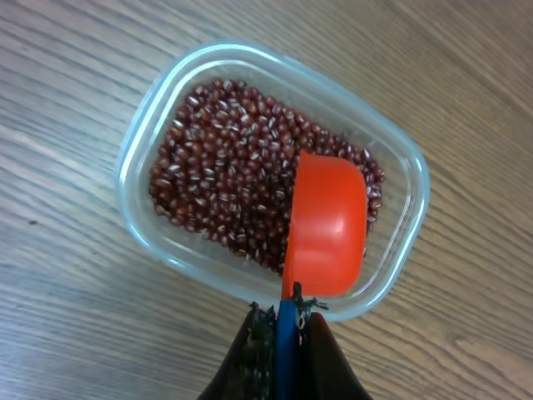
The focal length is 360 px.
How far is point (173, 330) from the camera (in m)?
0.245
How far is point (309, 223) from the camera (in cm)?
12.8
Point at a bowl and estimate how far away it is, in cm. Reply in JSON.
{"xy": [234, 60], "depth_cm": 17.5}
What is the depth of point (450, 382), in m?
0.316
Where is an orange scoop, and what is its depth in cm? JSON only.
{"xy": [328, 218], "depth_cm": 12.8}
